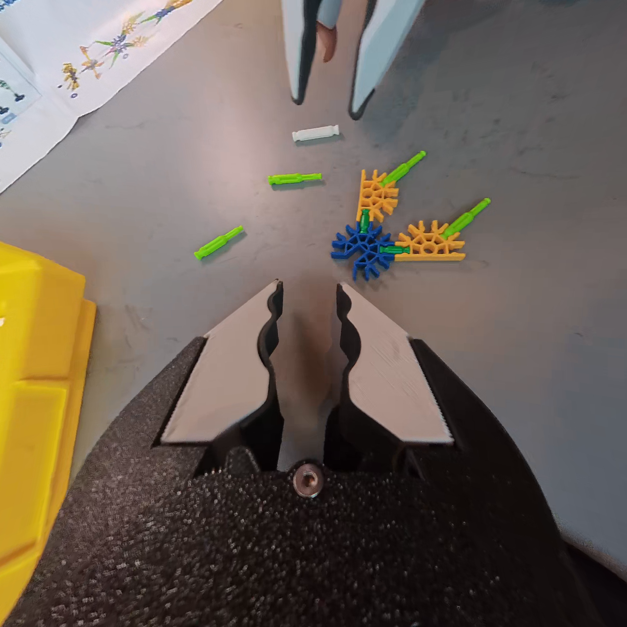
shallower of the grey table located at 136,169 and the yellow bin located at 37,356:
The yellow bin.
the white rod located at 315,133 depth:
18.7 cm.
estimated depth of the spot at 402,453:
6.3 cm.
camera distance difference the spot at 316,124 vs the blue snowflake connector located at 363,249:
3.8 cm.
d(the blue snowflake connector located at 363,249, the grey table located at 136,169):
19.8 cm.
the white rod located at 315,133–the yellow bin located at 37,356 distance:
21.2 cm.
